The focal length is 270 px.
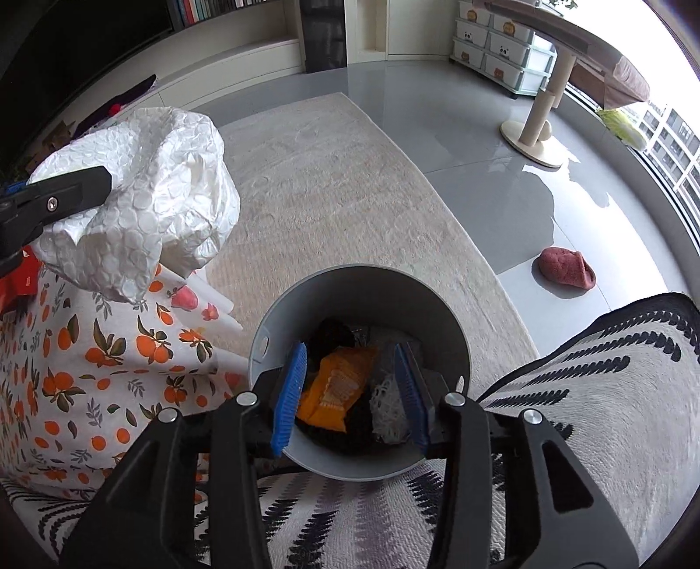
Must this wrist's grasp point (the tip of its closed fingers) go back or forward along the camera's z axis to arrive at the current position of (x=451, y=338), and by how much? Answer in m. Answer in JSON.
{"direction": "forward", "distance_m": 0.147}

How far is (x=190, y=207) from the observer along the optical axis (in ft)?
0.295

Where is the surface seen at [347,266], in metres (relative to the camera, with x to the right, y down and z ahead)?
(-0.002, -0.016, 0.286)

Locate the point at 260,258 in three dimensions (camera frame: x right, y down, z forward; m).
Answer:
(-0.217, -0.057, 0.633)

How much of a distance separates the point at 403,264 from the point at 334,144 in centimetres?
51.9

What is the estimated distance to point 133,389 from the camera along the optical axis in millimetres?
241

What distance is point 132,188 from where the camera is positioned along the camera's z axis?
7.0 cm

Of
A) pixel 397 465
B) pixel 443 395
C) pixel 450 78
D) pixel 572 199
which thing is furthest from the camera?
pixel 450 78

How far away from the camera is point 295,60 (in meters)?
1.195

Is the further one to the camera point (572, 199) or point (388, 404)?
point (572, 199)

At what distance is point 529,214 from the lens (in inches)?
27.39

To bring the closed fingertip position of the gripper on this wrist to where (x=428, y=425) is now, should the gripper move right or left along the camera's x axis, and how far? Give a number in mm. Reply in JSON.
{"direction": "right", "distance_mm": 22}

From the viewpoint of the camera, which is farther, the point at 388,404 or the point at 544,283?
the point at 544,283

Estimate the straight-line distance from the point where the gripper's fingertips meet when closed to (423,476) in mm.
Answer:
157

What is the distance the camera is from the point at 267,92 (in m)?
1.153

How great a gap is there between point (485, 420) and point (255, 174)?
0.883m

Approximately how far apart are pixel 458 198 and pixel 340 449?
0.704 meters

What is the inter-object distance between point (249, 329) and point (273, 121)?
2.896ft

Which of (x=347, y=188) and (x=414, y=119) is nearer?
(x=347, y=188)

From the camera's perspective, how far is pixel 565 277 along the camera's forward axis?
546 mm

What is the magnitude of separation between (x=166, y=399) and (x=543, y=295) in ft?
2.718

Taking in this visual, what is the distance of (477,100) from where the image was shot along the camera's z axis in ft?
3.566

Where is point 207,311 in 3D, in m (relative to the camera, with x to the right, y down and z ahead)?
(-0.218, 0.047, 0.371)

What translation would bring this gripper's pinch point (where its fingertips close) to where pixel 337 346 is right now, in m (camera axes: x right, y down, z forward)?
(-0.019, 0.062, 0.271)

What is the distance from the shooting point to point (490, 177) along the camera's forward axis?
77.0 centimetres

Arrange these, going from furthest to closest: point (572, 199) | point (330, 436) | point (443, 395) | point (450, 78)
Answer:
point (450, 78) > point (572, 199) > point (330, 436) > point (443, 395)

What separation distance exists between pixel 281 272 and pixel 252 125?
0.764 metres
